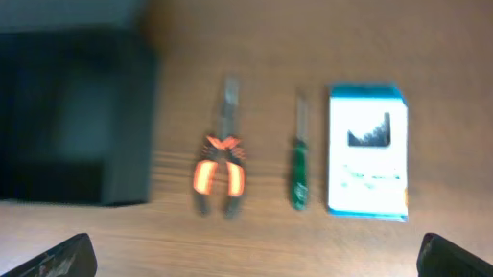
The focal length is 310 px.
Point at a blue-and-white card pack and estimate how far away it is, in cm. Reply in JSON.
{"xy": [368, 107], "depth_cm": 33.5}
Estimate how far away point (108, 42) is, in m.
0.343
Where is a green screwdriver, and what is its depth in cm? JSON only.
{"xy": [299, 195], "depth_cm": 33.7}
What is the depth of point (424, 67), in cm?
36.0
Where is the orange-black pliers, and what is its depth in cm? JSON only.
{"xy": [221, 146], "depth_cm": 36.3}
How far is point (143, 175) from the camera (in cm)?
35.8
